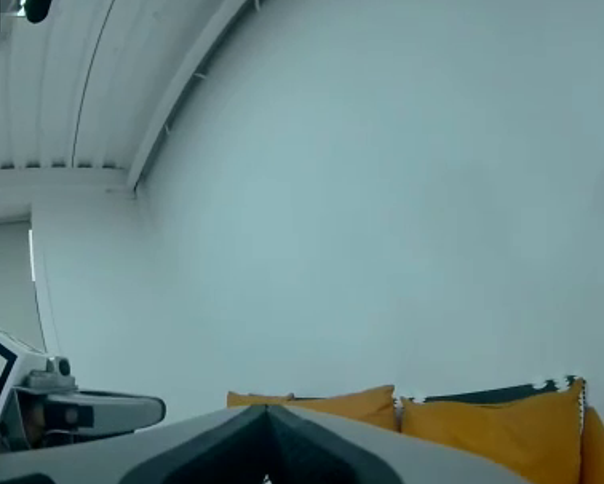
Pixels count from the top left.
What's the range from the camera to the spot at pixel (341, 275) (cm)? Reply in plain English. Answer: The spot at pixel (341, 275) lies at roughly 91.4 cm from the camera.
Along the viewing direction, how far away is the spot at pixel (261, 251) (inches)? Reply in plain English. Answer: The spot at pixel (261, 251) lies at roughly 45.6 in from the camera.
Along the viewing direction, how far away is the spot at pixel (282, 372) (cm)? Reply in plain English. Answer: The spot at pixel (282, 372) has a depth from the camera of 107.0 cm.
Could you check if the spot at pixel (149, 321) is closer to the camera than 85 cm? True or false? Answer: false
